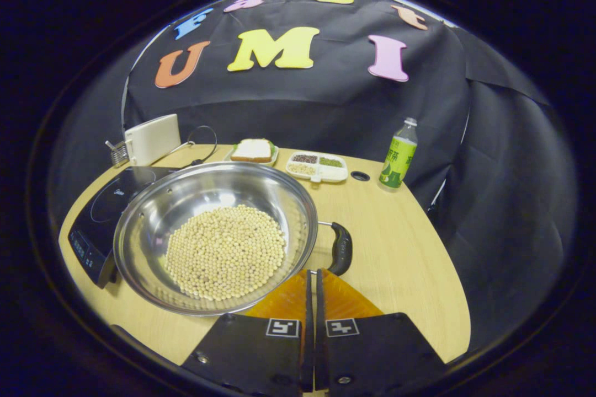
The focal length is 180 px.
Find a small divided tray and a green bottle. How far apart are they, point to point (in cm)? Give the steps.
Small divided tray: pixel (308, 170), depth ~ 43.7 cm
Green bottle: pixel (404, 142), depth ~ 33.7 cm
Difference in the image plane ~ 22.5 cm
Depth difference = 43.7 - 33.7 = 10.0 cm
Distance = sqrt(difference in the image plane**2 + depth difference**2) = sqrt(22.5**2 + 10.0**2) = 24.6 cm
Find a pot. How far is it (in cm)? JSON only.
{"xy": [208, 186], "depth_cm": 26.7}
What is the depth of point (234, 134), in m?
0.645
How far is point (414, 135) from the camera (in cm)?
33.1
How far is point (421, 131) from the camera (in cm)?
59.9
